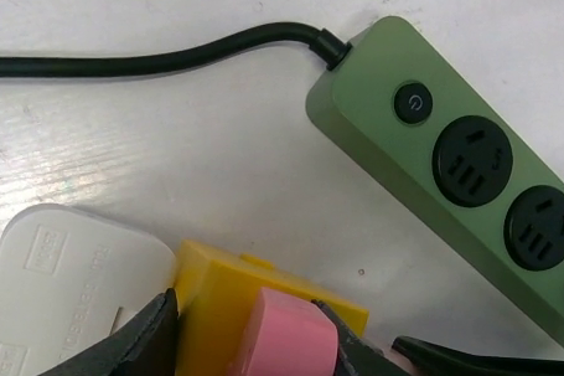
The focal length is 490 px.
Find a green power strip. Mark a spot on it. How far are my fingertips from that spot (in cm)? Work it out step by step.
Where the fingertips would meet: at (249, 310), depth: about 14.9 cm
Green power strip: at (396, 106), depth: about 18.5 cm
Ahead = object depth - fingertip depth = 18.5 - 14.9 = 3.6 cm
Right of the fingertips: about 5.5 cm
Down from the fingertips: about -7.4 cm
Distance = sqrt(ahead^2 + right^2 + down^2) = sqrt(3.6^2 + 5.5^2 + (-7.4)^2) = 9.9 cm
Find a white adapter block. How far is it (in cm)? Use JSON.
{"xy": [73, 273], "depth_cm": 18.4}
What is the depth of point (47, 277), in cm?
18.0
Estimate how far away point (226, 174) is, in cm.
20.2
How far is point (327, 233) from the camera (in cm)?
21.6
